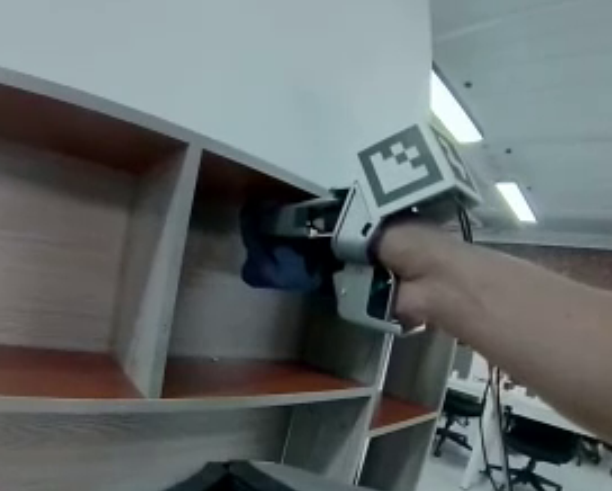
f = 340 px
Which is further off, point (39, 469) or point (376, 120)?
point (376, 120)
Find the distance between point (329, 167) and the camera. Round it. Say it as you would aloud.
fifty-eight centimetres
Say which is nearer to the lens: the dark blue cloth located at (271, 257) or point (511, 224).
the dark blue cloth located at (271, 257)
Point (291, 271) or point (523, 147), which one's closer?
point (291, 271)
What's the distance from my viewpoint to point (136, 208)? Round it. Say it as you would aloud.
thirty-two centimetres
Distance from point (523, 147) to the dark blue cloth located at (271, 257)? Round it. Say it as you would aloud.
three hundred eighty-seven centimetres
